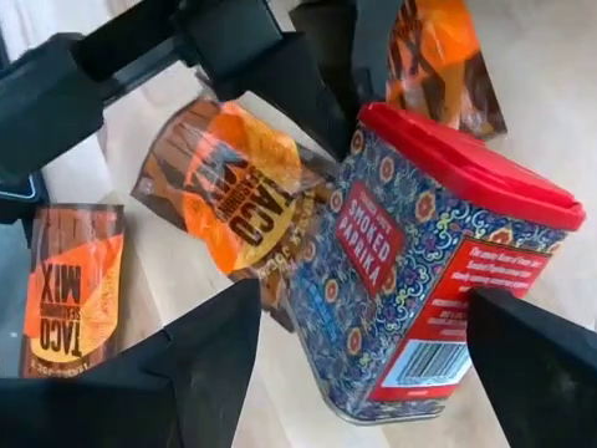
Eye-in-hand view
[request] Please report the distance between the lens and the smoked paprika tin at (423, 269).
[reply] The camera is 10 centimeters from the smoked paprika tin at (423, 269).
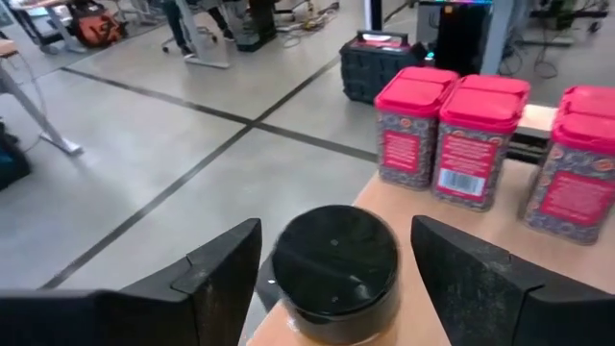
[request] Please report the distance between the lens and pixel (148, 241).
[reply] The camera is 156 centimeters from pixel (148, 241).
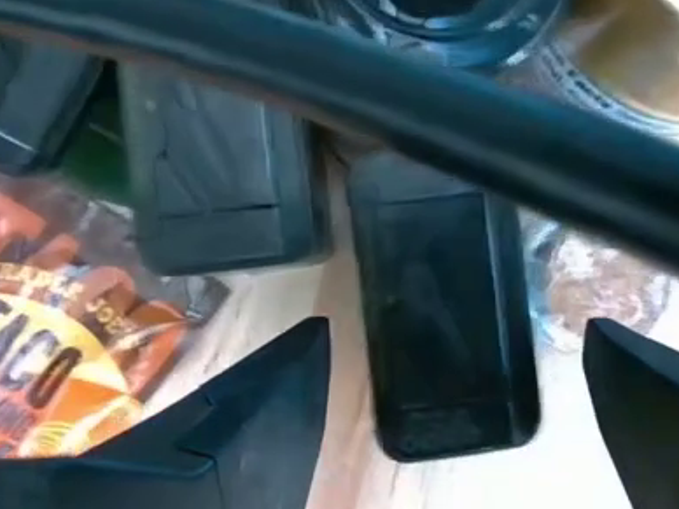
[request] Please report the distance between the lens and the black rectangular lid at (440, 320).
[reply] The camera is 10 centimeters from the black rectangular lid at (440, 320).
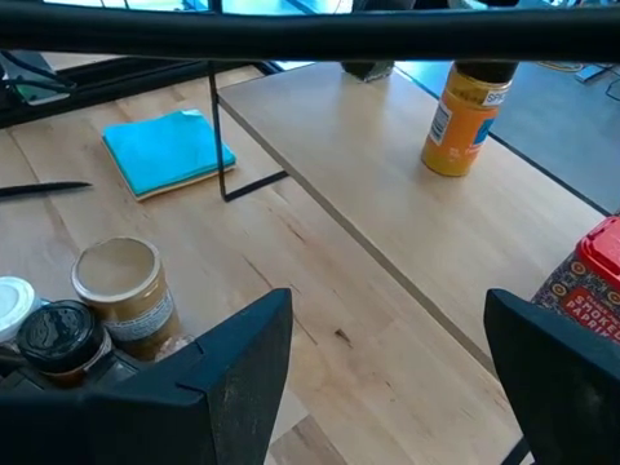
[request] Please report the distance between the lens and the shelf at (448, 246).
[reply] The camera is 31 centimeters from the shelf at (448, 246).
